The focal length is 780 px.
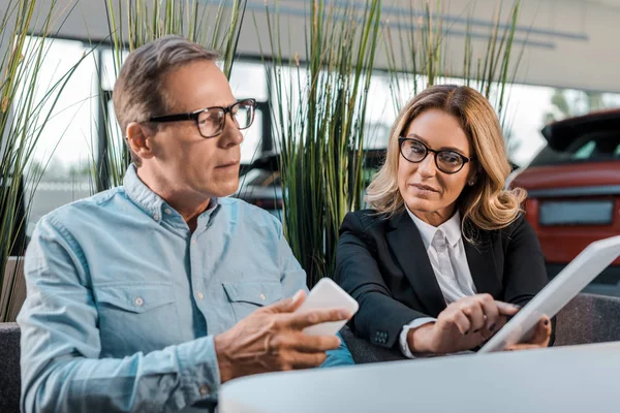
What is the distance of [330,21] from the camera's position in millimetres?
2023

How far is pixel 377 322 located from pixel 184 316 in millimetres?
421

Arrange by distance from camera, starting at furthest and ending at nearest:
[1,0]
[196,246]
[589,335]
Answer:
1. [1,0]
2. [589,335]
3. [196,246]

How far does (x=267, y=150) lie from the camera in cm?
604

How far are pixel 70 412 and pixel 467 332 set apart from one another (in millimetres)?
614

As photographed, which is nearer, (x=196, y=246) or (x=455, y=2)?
(x=196, y=246)

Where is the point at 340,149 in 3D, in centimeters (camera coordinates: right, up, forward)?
(8, 15, 201)

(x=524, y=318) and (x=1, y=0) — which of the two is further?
(x=1, y=0)

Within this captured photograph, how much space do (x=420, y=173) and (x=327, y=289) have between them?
89cm

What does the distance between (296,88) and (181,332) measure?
0.92 m

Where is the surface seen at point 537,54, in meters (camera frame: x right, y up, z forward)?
(2.63, 1.76, 9.07)

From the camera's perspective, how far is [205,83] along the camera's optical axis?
4.16ft

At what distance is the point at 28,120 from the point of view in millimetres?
1685

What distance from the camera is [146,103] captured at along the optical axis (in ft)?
4.14

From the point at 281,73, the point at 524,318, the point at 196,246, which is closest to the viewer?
the point at 524,318

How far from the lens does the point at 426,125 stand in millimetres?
1747

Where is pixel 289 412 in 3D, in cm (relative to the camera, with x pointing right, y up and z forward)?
(-1, -15, 56)

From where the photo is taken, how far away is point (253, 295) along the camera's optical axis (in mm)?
1329

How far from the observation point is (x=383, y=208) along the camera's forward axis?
5.90 feet

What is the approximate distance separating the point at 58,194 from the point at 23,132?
4.78 metres

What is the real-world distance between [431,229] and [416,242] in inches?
2.5

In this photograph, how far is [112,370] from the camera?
104 cm

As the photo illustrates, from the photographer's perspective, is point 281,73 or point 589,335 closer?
point 589,335
